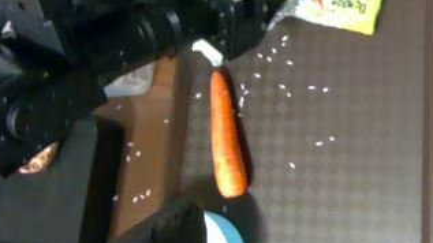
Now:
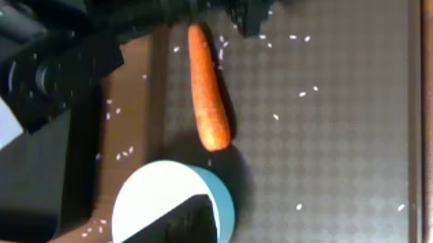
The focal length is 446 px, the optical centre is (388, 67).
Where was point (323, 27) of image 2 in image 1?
[341, 80]
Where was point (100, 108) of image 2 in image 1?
[121, 150]
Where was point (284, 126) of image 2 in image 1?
[300, 174]
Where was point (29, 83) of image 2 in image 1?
moved
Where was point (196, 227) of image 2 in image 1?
on the gripper
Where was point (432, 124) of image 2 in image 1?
out of view
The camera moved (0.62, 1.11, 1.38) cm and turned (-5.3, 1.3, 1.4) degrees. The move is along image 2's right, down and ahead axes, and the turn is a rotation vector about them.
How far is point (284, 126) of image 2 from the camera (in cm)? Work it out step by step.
Same point in image 1: (300, 174)
Lens distortion: small
Without the rotation = (300, 174) rotated by (5.3, -1.3, -1.4) degrees = (293, 134)
Shift in x = 293 - 284 = 9 px, too small to triangulate
Depth ≈ 44.8 cm
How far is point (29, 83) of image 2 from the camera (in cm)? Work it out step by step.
Same point in image 1: it moved, so can't triangulate
Depth ≈ 26.1 cm
